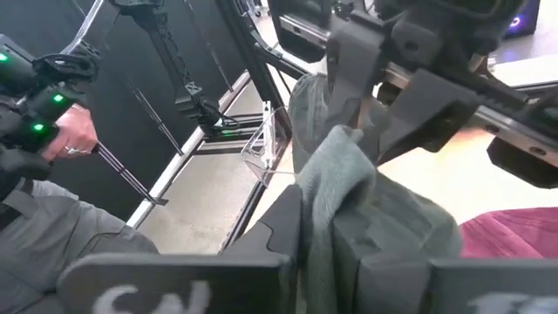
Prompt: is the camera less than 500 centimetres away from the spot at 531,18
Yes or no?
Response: Yes.

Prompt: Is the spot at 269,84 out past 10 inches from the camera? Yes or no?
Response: Yes.

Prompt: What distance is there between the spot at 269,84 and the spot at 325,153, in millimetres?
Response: 555 millimetres.

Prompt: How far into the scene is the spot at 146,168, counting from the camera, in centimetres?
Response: 256.3 centimetres.

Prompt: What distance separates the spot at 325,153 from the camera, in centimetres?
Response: 9.5 centimetres.

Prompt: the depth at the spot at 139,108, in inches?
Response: 98.9 inches.

